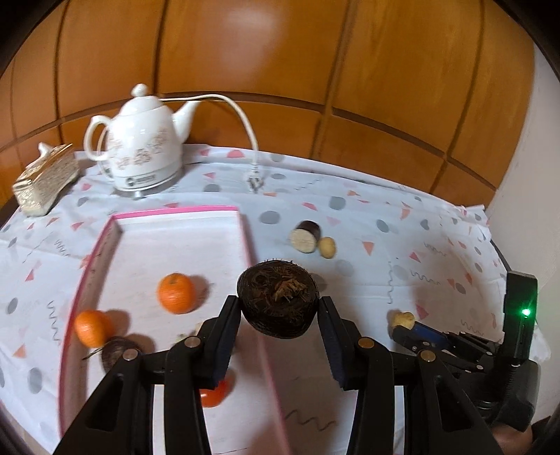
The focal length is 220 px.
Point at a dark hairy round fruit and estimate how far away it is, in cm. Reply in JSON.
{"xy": [278, 299], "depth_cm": 11.3}
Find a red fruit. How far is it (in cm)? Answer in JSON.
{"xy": [215, 394], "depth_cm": 12.5}
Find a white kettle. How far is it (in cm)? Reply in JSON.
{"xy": [142, 147], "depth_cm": 27.0}
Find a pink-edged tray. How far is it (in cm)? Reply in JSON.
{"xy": [175, 212], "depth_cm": 26.4}
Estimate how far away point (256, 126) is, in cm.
41.6
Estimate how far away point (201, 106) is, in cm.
37.3
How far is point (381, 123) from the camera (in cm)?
40.5
